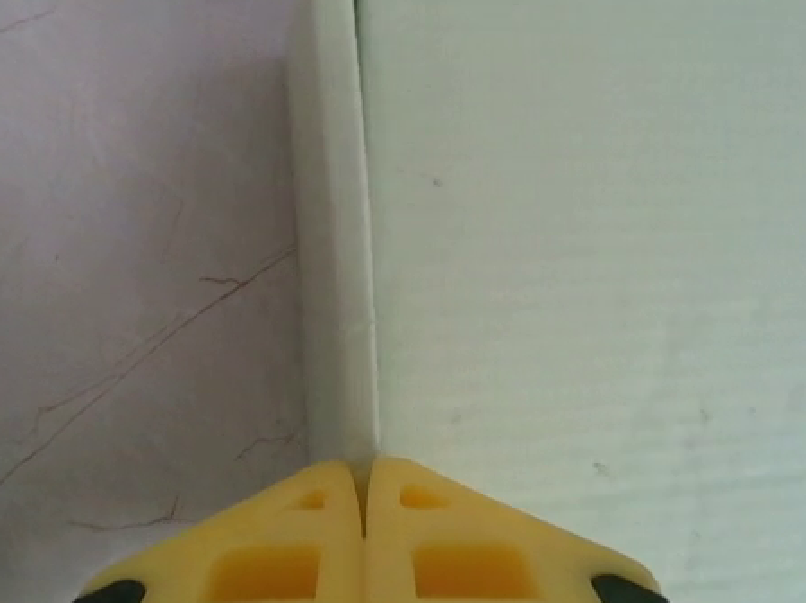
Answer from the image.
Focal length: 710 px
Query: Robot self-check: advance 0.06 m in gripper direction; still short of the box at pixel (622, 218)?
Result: no
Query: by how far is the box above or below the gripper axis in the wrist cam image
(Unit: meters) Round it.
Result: up: 0.02 m
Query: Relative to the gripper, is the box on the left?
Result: no
